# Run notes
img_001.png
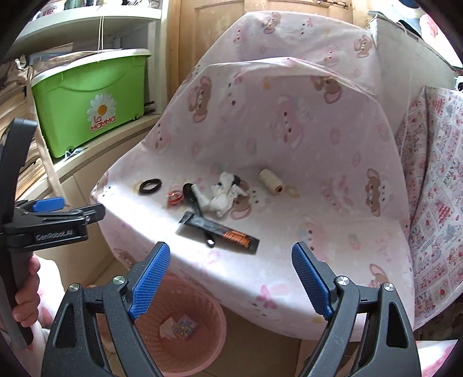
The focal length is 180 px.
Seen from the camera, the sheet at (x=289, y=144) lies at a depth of 27.5 cm.
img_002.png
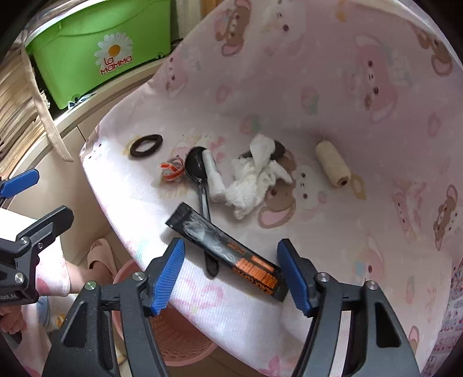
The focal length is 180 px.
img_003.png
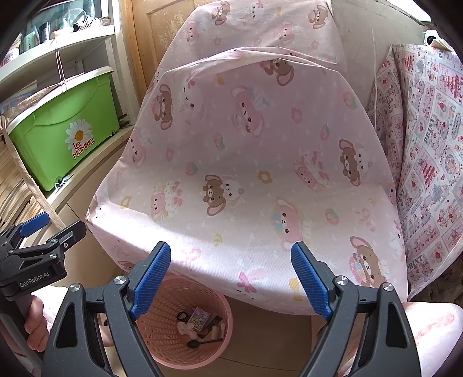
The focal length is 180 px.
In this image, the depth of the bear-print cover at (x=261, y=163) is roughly 32.2 cm.
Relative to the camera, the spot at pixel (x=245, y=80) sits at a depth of 24.5 cm.
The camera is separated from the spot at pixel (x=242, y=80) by 24.8 cm.
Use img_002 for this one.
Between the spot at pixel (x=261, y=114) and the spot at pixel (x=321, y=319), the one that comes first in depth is the spot at pixel (x=321, y=319).
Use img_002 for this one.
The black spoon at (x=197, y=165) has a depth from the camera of 15.7 cm.
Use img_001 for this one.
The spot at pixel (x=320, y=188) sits 29.8 cm from the camera.
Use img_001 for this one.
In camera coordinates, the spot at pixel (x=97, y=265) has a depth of 50.3 cm.
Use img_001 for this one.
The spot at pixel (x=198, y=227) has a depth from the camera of 21.2 cm.
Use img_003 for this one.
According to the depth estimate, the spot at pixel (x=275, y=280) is 18.1 cm from the camera.
